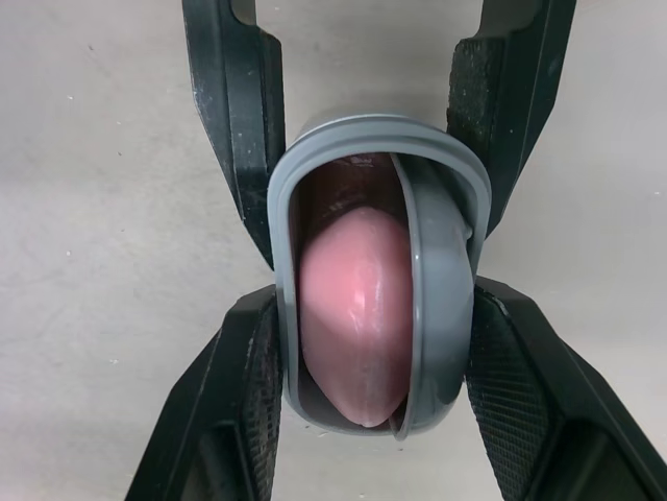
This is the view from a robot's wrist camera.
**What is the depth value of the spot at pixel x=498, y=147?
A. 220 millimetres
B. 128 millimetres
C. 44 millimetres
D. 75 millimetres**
D

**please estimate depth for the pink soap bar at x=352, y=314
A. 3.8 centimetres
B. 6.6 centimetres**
B

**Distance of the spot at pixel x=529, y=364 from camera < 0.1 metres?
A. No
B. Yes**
B

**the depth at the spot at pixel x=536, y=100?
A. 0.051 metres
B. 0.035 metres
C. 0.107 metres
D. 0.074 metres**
D

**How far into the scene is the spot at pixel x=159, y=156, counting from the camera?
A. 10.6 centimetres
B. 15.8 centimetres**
B

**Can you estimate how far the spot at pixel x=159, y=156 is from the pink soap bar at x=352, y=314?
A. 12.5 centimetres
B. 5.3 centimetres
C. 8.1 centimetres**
A

